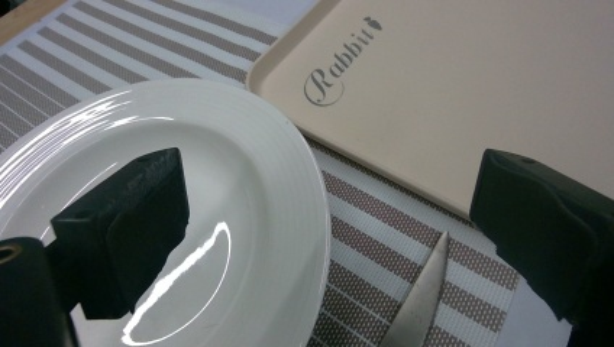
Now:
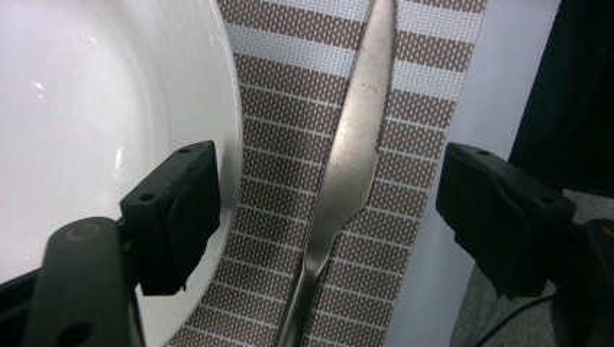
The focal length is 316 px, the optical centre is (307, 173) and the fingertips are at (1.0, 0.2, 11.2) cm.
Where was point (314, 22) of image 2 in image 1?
[384, 252]
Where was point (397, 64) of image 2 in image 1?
[441, 306]
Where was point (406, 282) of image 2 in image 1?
out of view
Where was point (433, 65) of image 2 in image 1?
[471, 318]
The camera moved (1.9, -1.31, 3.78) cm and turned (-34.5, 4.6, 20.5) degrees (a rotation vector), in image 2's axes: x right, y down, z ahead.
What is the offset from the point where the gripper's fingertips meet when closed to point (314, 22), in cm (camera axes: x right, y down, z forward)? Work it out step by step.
Match in image 1: (384, 252)
Lens distortion: small
Corrected for the turn = (384, 252) rotated by (34.5, -4.6, -20.5) degrees = (349, 30)
Parallax in x = 349 - 314 = 35 px
Pixels from centre = 349 - 307 = 42 px
Depth = (focal length × move right - pixels from centre × move ahead) / parallax = (316 × 1.9 - 42 × 3.78) / 35 = (600.4 - 158.76) / 35 = 441.64 / 35 = 12.6 cm
Right of the camera = (x - centre x) × depth / focal length = (314 - 307) × 12.6 / 316 = 0.3 cm
Down from the camera = (y - centre y) × depth / focal length = (22 - 173) × 12.6 / 316 = -6.0 cm
From the fingertips = (right, down, depth) - fingertips = (0.3, -6.0, 12.6) - (1.0, 0.2, 11.2) = (-0.7, -6.2, 1.4) cm
Between the fingers? no
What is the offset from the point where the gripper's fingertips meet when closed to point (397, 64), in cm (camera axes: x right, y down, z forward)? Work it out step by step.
Match in image 1: (441, 306)
Lens distortion: small
Corrected for the turn = (441, 306) rotated by (34.5, -4.6, -20.5) degrees = (412, 62)
Parallax in x = 412 - 397 = 15 px
Pixels from centre = 412 - 307 = 105 px
Depth = (focal length × move right - pixels from centre × move ahead) / parallax = (316 × 1.9 - 105 × 3.78) / 15 = (600.4 - 396.9) / 15 = 203.5 / 15 = 13.6 cm
Right of the camera = (x - centre x) × depth / focal length = (397 - 307) × 13.6 / 316 = 3.9 cm
Down from the camera = (y - centre y) × depth / focal length = (64 - 173) × 13.6 / 316 = -4.7 cm
From the fingertips = (right, down, depth) - fingertips = (3.9, -4.7, 13.6) - (1.0, 0.2, 11.2) = (2.9, -4.9, 2.4) cm
Between the fingers? no
